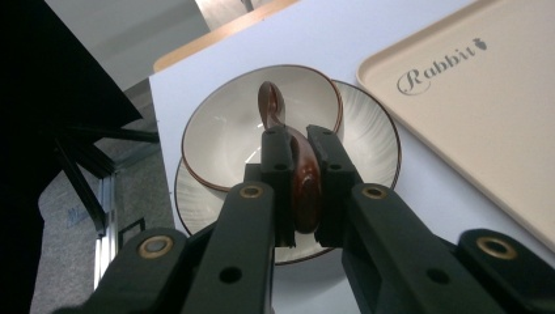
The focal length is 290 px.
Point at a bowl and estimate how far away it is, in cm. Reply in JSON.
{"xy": [220, 143], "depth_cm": 23.2}
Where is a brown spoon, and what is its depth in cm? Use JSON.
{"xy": [306, 190], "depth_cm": 8.6}
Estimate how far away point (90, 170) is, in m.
1.31
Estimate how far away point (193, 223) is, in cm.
21.1
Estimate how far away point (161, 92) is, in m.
0.40
